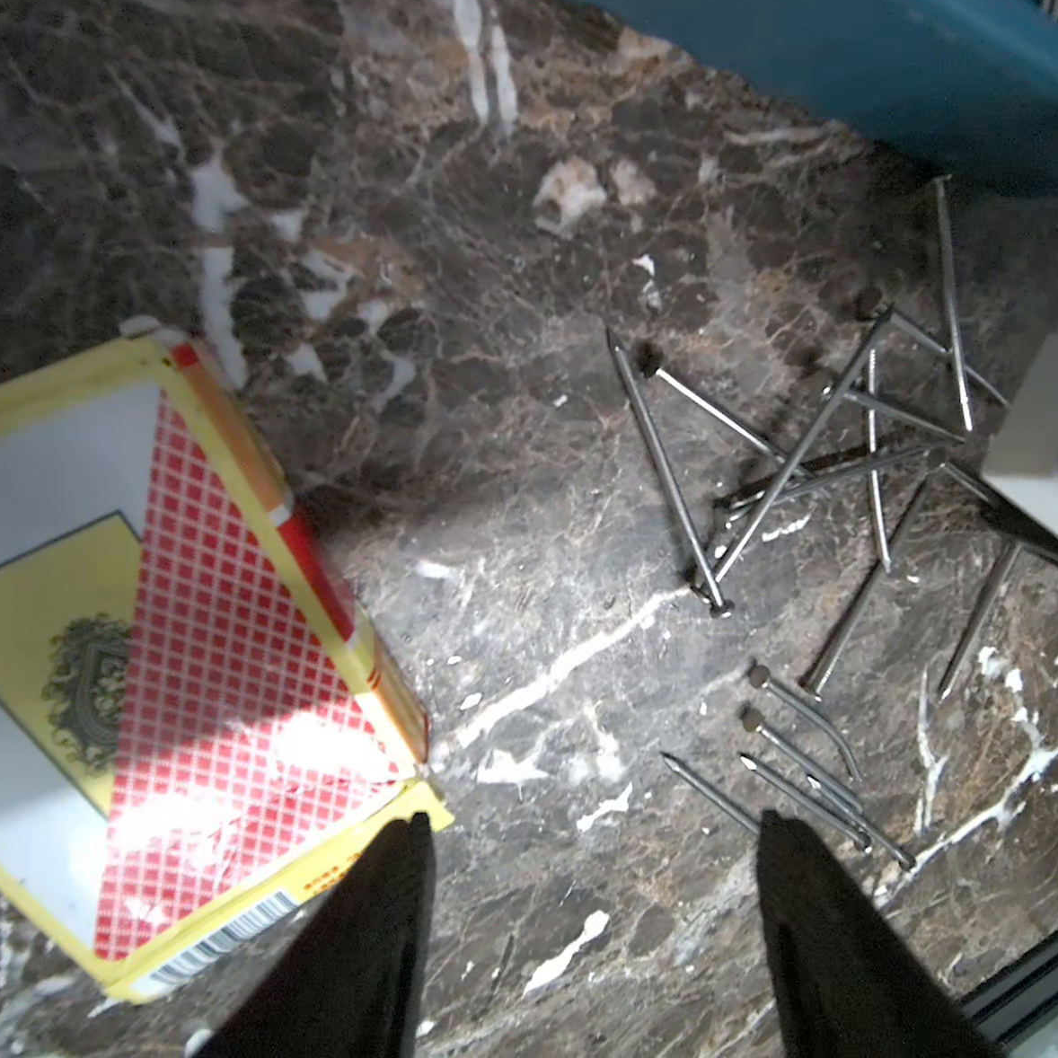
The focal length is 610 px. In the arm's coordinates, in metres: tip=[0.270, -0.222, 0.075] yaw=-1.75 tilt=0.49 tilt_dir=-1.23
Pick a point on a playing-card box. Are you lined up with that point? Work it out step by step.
Playing-card box: at (60, 618)
Where the gripper would land: (497, 668)
Error right in the picture ≈ -0.074 m
Error up in the picture ≈ 0.033 m
Picture right, in the arm's axes = (cos(yaw), sin(yaw)) = (cos(-1.75), sin(-1.75)) = (-0.178, -0.984)
Picture up, in the arm's axes = (-sin(yaw), cos(yaw)) = (0.984, -0.178)
Move = error right * picture right + error up * picture up = -0.074 * (-0.178, -0.984) + 0.033 * (0.984, -0.178) = (0.046, 0.067) m
Goal = tip + move = (0.270, -0.222) + (0.046, 0.067) = (0.316, -0.155) m
Length of the move = sqrt(0.046^2 + 0.067^2) = 0.081 m
Lined up (within 0.02 m)? 0.081 >= 0.02, so no
